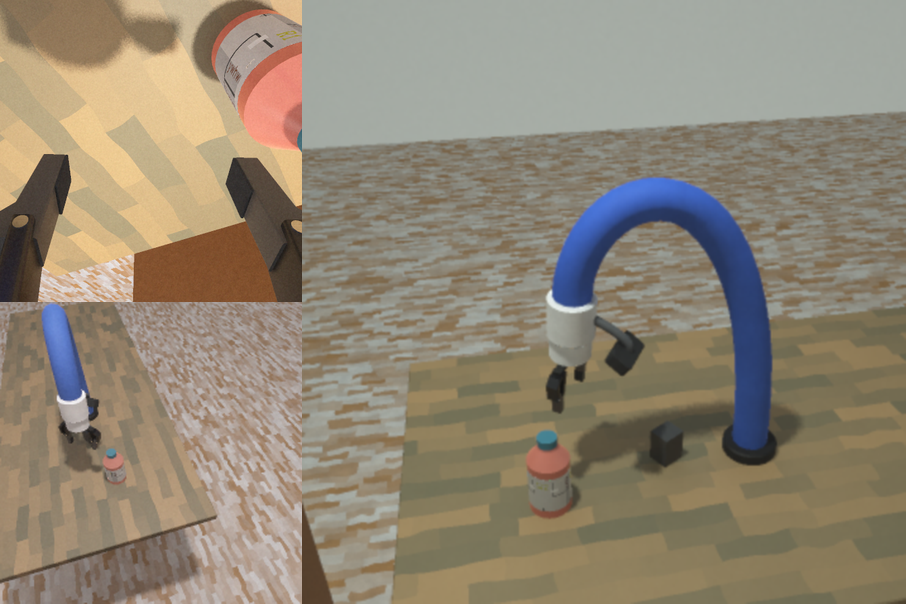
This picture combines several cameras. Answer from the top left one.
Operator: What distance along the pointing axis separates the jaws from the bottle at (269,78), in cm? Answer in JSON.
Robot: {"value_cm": 4.6}
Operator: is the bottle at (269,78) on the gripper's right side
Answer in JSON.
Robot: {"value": true}
